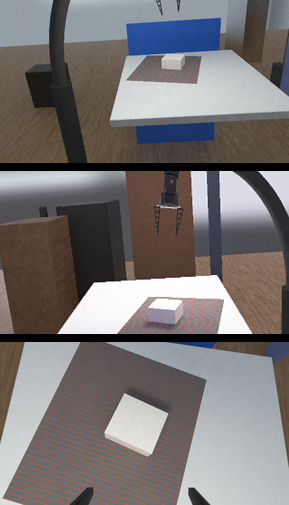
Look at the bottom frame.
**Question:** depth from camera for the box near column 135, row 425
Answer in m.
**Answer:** 0.382 m

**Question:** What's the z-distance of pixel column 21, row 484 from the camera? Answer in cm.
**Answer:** 37.0 cm

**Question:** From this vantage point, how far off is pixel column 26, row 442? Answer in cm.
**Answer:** 39.2 cm

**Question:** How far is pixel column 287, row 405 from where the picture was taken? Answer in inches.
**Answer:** 61.7 in

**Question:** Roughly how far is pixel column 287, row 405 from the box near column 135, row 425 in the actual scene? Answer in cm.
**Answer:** 164.6 cm

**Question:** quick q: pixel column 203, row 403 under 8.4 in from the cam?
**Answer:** nope

